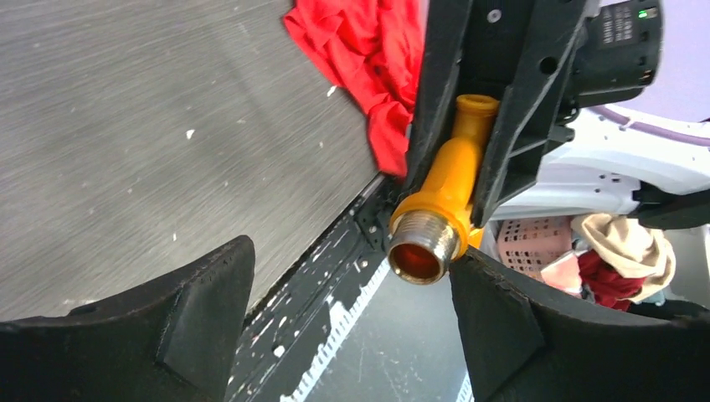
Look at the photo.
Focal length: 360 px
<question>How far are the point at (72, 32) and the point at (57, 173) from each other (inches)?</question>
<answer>~4.8 inches.</answer>
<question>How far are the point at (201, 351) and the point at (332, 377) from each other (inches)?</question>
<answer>~16.8 inches.</answer>
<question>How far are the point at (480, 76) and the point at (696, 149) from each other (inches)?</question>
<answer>~11.4 inches.</answer>
